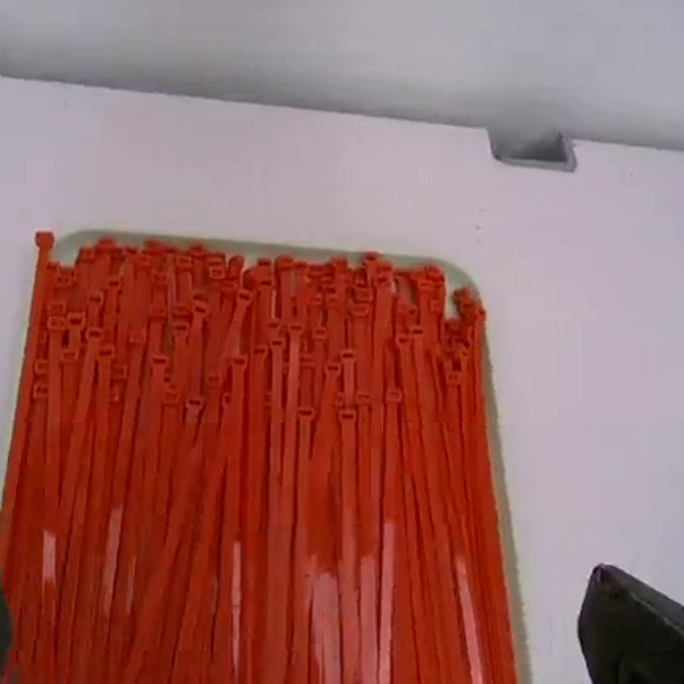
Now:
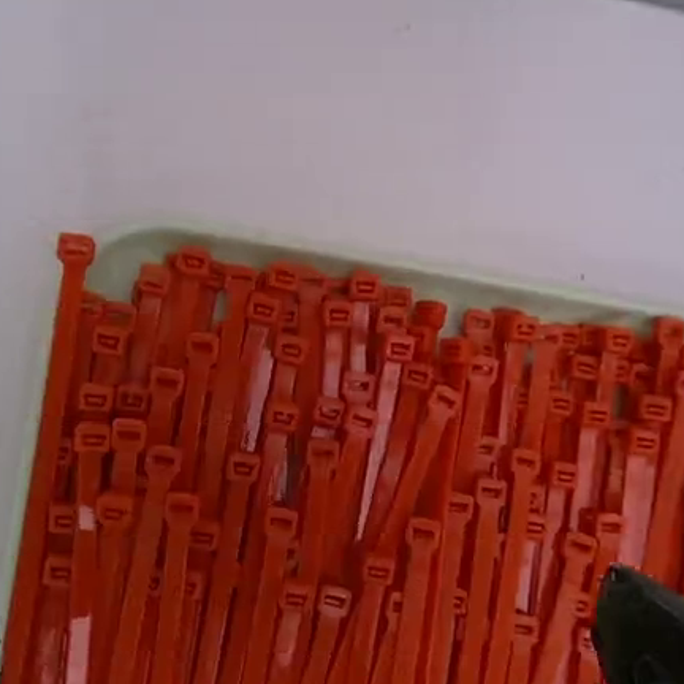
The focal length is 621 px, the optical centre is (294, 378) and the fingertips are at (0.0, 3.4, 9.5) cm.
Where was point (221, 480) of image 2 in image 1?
[126, 343]
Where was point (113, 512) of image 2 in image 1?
[69, 355]
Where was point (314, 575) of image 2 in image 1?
[181, 387]
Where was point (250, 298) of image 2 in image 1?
[137, 256]
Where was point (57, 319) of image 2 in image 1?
[36, 273]
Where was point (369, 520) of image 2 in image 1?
[209, 360]
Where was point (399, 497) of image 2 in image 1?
[225, 349]
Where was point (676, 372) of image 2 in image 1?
[374, 276]
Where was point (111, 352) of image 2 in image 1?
[65, 285]
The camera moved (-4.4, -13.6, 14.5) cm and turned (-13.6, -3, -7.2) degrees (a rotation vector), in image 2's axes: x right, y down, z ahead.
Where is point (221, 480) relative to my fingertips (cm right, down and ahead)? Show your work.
Same point in image 1: (126, 343)
Lens distortion: small
Corrected for the turn = (126, 343) rotated by (13.6, 3, 7.2) degrees = (169, 172)
Shift in y = 172 − 480 = -308 px
Pixels from centre = 172 − 378 = -206 px
Depth = (focal length × move down − pixels from centre × move ahead) / shift = (621 × (-13.6) − (-206) × 14.5) / (-308) = (-8445.6 − (-2987)) / (-308) = -5458.6 / (-308) = 17.7 cm
Right of the camera = (x − centre x) × depth / focal length = (221 − 294) × 17.7 / 621 = -2.1 cm
Down from the camera = (y − centre y) × depth / focal length = (480 − 378) × 17.7 / 621 = 2.9 cm
From the fingertips = (right, down, depth) − fingertips = (-2.1, 2.9, 17.7) − (0.0, 3.4, 9.5) = (-2.1, -0.5, 8.2) cm
Between the fingers? no
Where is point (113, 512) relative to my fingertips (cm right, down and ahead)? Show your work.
Same point in image 1: (69, 355)
Lens distortion: small
Corrected for the turn = (69, 355) rotated by (13.6, 3, 7.2) degrees = (111, 178)
Shift in y = 178 − 512 = -334 px
Pixels from centre = 178 − 378 = -200 px
Depth = (focal length × move down − pixels from centre × move ahead) / shift = (621 × (-13.6) − (-200) × 14.5) / (-334) = (-8445.6 − (-2900)) / (-334) = -5545.6 / (-334) = 16.6 cm
Right of the camera = (x − centre x) × depth / focal length = (113 − 294) × 16.6 / 621 = -4.8 cm
Down from the camera = (y − centre y) × depth / focal length = (512 − 378) × 16.6 / 621 = 3.6 cm
From the fingertips = (right, down, depth) − fingertips = (-4.8, 3.6, 16.6) − (0.0, 3.4, 9.5) = (-4.8, 0.2, 7.1) cm
Between the fingers? no
